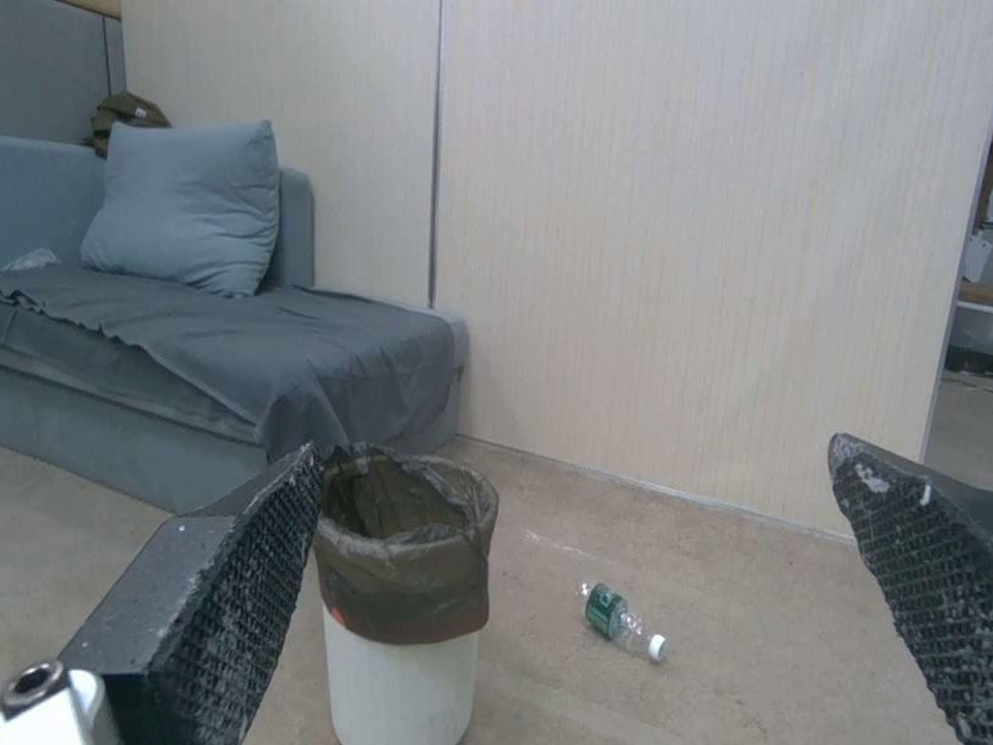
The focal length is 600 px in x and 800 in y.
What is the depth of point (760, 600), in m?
1.244
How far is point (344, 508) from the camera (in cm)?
82.5
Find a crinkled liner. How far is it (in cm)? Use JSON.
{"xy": [379, 575], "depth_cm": 67.7}
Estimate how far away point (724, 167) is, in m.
1.452
